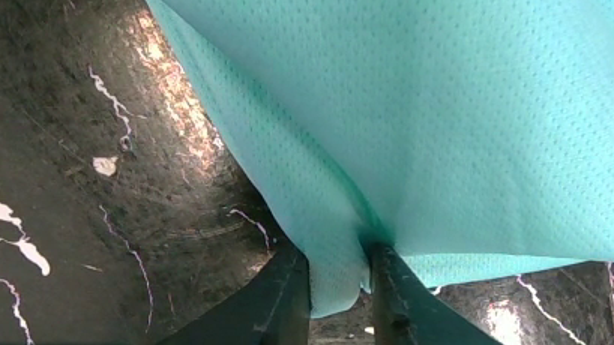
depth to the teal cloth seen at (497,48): 0.113 meters
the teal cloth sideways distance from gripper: 0.031 meters to the right
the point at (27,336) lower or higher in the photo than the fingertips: lower
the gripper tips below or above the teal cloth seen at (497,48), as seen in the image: below
